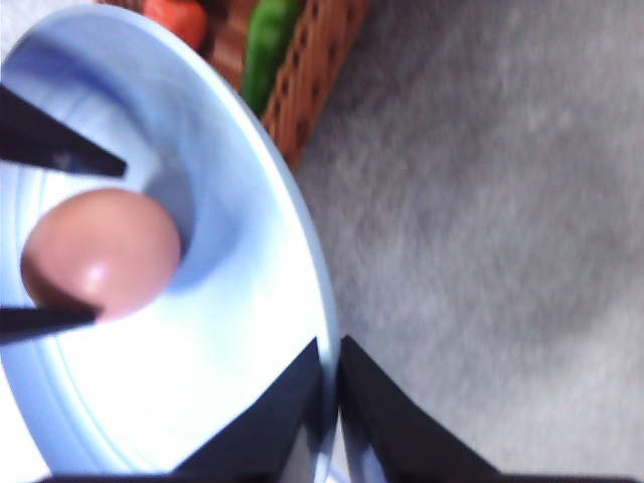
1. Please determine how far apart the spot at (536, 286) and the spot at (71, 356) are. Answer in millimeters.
203 mm
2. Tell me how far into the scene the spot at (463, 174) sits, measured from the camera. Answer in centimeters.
21.6 cm
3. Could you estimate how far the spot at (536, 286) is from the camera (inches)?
7.8 in
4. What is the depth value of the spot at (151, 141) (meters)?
0.157 m
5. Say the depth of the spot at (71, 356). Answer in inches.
7.8 in
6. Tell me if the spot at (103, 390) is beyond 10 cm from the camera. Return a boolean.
True
